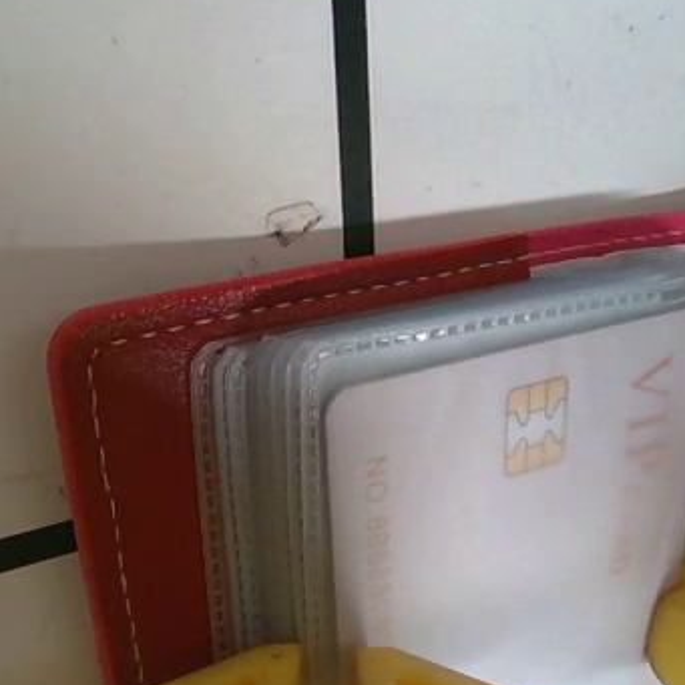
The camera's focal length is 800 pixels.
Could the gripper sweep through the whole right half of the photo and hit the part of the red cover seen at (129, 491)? no
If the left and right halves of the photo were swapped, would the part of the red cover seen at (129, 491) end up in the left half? no
